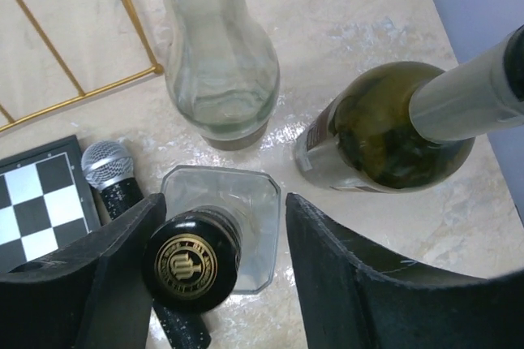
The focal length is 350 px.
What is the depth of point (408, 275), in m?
0.068
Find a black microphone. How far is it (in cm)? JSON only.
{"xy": [107, 157], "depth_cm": 34.3}
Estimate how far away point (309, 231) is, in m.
0.109
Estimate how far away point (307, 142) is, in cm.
29.8
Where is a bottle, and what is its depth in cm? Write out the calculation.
Pixel: (386, 142)
Edges: (423, 63), (456, 170)
Span in the image = sqrt((456 - 423)^2 + (170 - 63)^2) = 112 px
Real span: about 5.7 cm
Distance from the camera = focal length * real span / span in the image = 350 * 5.7 / 112 = 17.8 cm
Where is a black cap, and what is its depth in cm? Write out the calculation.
Pixel: (191, 260)
Edges: (185, 312), (195, 210)
Span in the image = sqrt((195 - 185)^2 + (312 - 210)^2) = 102 px
Real span: about 2.9 cm
Distance from the camera = focal length * real span / span in the image = 350 * 2.9 / 102 = 10.0 cm
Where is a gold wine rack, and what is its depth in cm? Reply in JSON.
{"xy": [14, 121], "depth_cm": 39.1}
